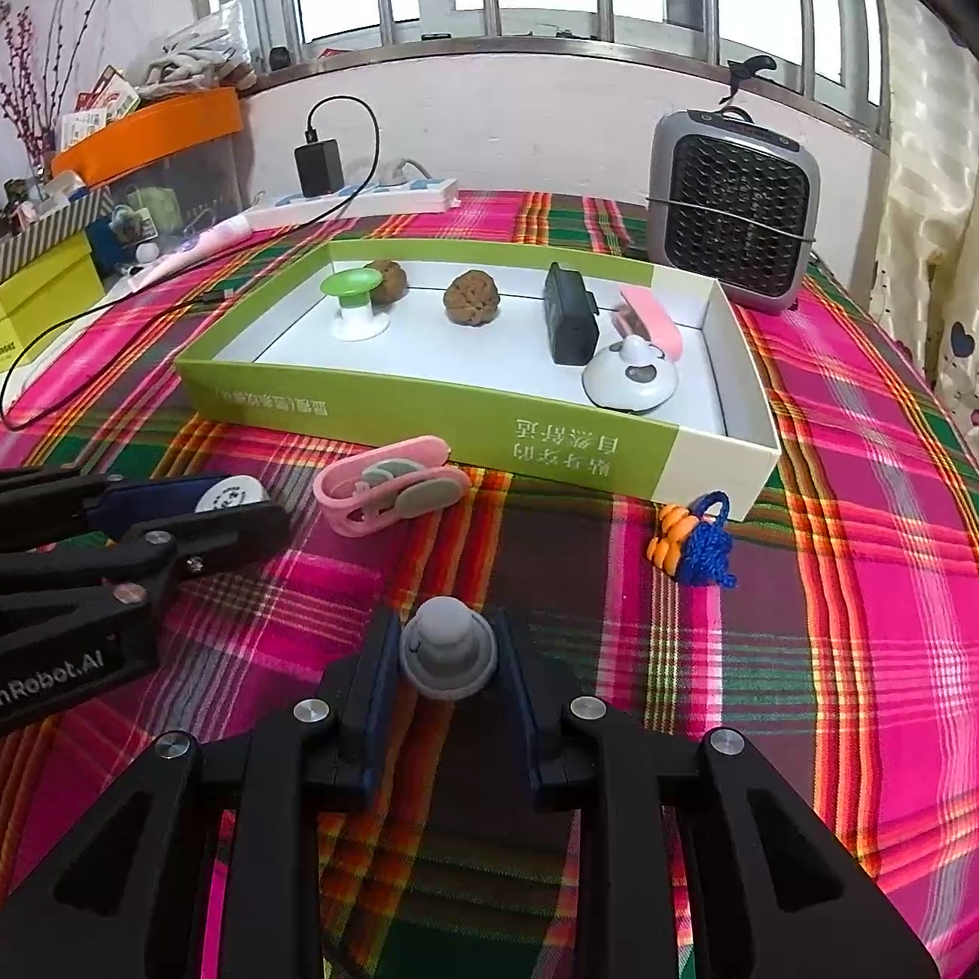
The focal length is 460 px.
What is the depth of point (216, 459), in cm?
18.4
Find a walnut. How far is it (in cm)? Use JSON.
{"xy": [473, 300], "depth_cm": 21.6}
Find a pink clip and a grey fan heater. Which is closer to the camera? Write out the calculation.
Pink clip: at (355, 511), depth ≈ 14.5 cm
Grey fan heater: at (732, 212), depth ≈ 20.3 cm
Comparison: 14.5 < 20.3
Closer: pink clip
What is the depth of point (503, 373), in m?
0.204
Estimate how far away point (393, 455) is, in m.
0.153
